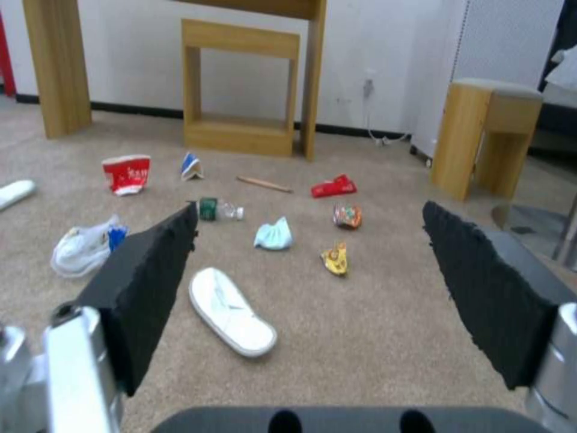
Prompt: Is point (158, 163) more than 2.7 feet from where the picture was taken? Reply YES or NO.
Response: YES

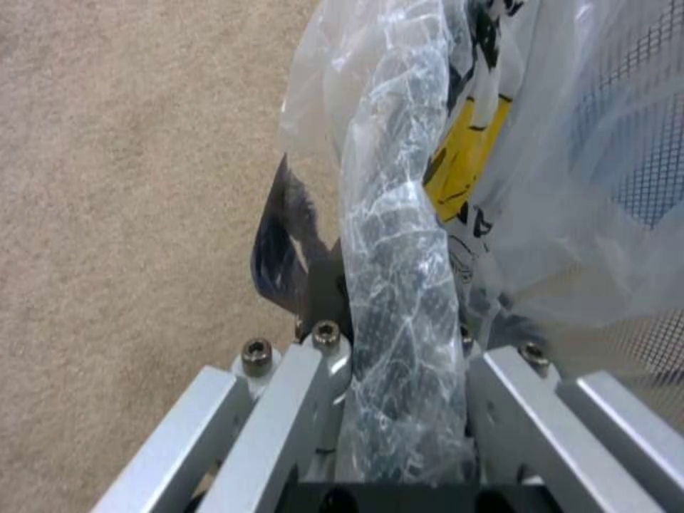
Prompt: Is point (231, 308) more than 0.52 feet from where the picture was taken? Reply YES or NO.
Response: YES

